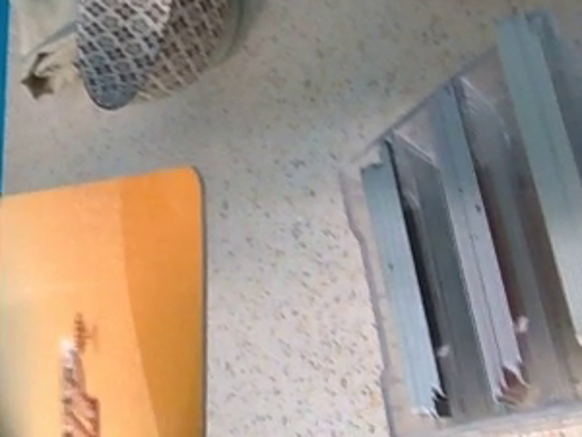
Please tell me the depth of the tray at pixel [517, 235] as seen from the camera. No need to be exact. Approximately 23 cm.
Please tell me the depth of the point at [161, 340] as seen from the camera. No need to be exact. Approximately 9 cm.
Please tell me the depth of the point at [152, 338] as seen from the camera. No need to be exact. Approximately 9 cm.
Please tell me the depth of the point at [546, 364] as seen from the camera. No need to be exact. Approximately 23 cm.
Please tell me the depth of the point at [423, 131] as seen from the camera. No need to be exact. Approximately 26 cm.
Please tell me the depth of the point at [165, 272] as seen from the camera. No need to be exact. Approximately 9 cm.
